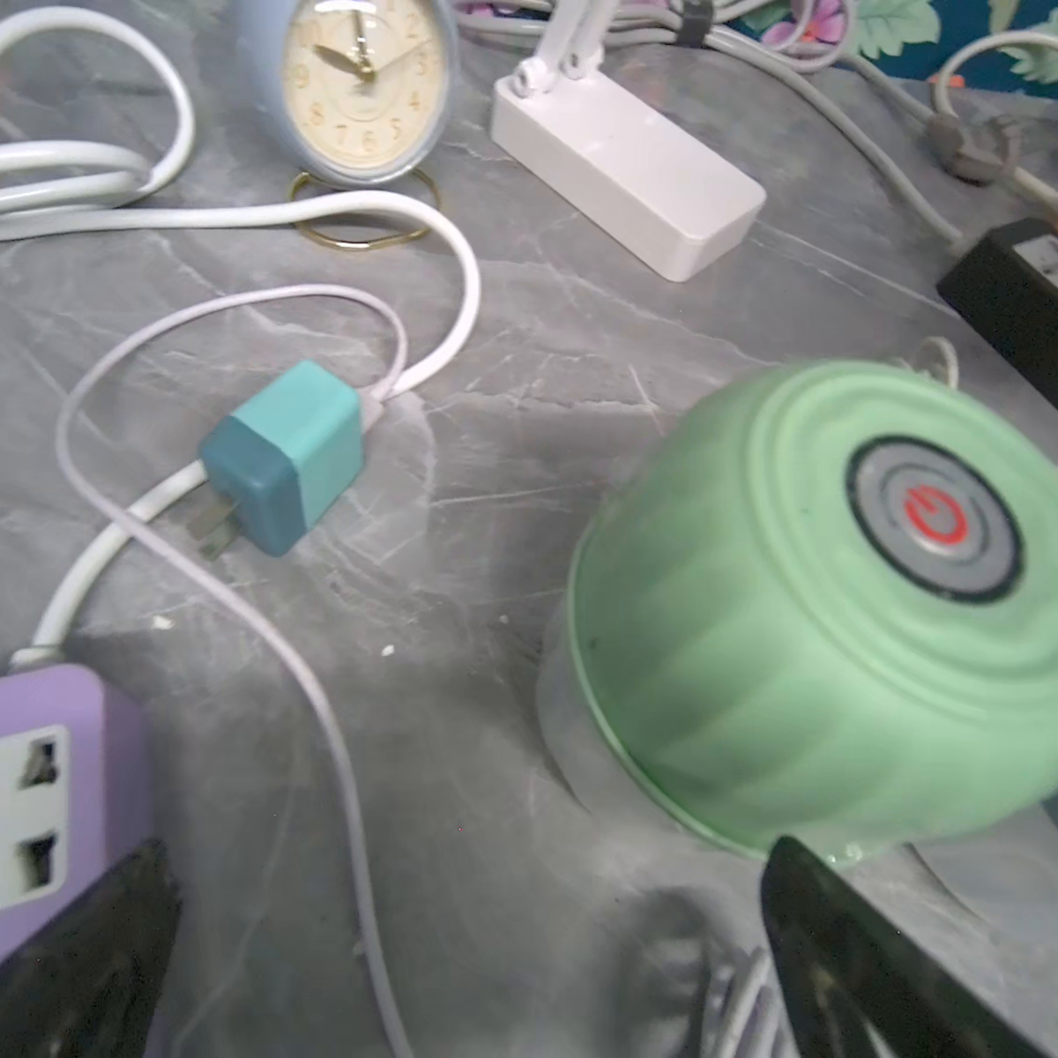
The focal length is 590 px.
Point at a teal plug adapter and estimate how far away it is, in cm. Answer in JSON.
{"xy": [286, 453], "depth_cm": 17.0}
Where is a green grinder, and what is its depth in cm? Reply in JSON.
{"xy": [838, 651], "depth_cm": 8.6}
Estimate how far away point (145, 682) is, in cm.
17.4
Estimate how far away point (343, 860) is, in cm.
15.9
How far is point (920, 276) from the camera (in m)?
0.321
